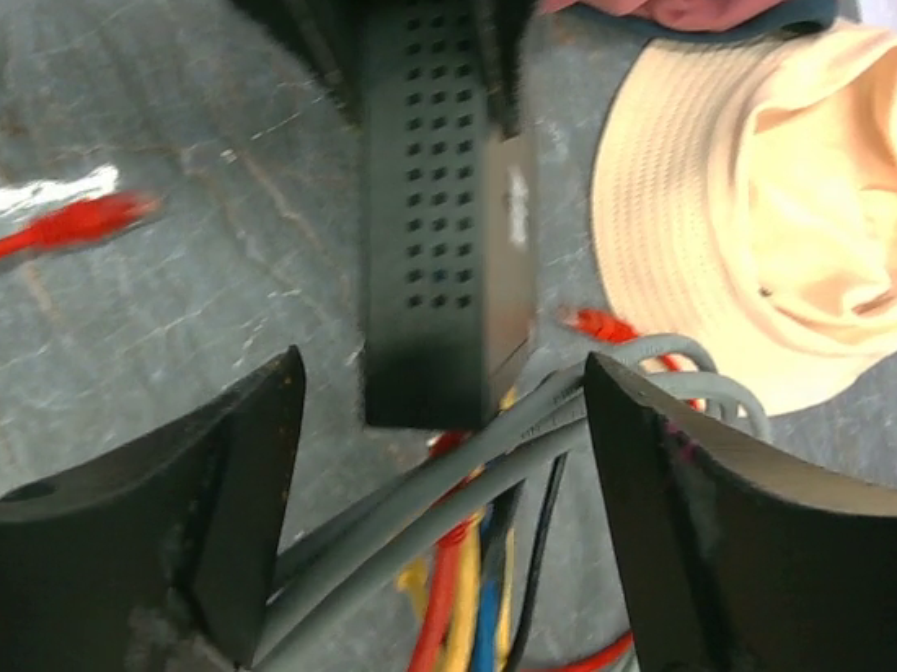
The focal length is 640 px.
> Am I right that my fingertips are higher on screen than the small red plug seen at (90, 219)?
no
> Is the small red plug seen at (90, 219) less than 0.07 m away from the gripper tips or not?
no
